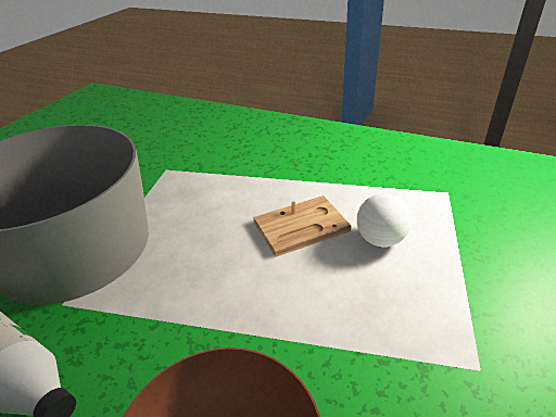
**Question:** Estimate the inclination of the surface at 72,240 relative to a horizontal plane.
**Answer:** About 84°.

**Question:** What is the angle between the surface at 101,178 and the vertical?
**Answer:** About 7°.

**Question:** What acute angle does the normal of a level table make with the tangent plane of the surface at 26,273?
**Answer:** About 7°.

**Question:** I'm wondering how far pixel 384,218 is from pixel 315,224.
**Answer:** About 102 mm.

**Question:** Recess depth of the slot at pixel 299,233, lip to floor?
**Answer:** About 4 mm.

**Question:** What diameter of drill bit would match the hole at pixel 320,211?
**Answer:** About 20 mm.

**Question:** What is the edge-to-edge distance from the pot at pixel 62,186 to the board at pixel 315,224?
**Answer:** About 142 mm.

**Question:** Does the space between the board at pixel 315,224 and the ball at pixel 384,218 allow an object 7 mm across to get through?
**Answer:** Yes.

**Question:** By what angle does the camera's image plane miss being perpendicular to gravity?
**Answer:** About 52°.

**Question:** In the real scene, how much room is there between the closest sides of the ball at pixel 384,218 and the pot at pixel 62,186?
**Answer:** About 270 mm.

